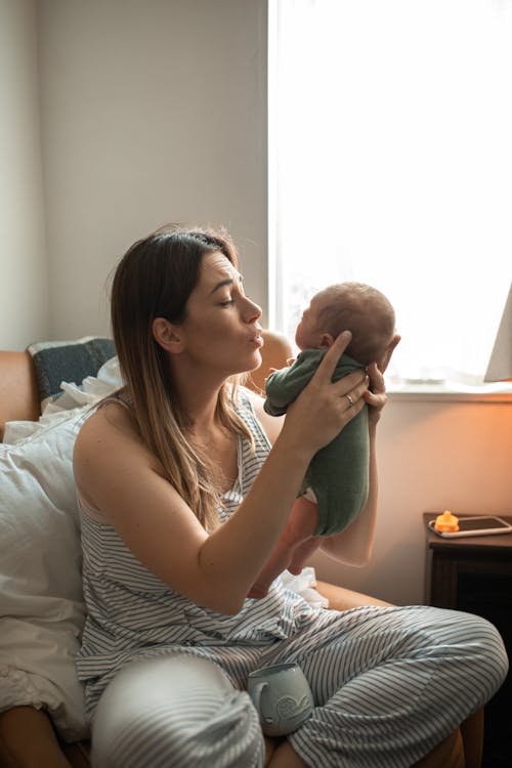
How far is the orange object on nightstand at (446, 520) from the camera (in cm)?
202.1
